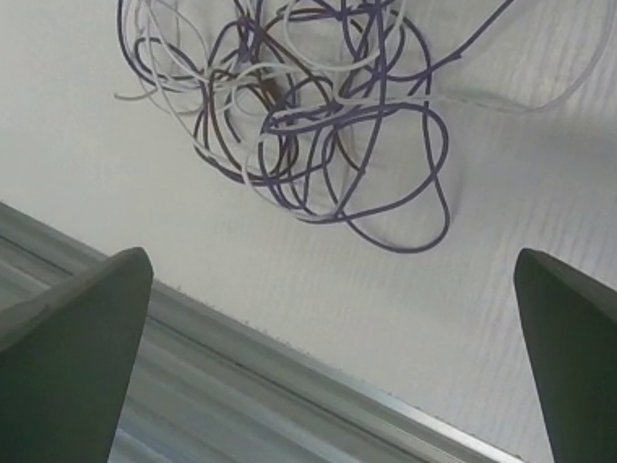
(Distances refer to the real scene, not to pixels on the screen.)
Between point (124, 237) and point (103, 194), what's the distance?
28 mm
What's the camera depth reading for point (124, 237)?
359 mm
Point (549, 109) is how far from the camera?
235 mm
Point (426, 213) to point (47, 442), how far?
193 mm
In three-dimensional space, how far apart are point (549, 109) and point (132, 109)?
212 mm
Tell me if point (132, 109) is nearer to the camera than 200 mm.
no
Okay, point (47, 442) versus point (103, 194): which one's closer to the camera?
point (47, 442)
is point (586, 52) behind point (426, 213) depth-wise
no
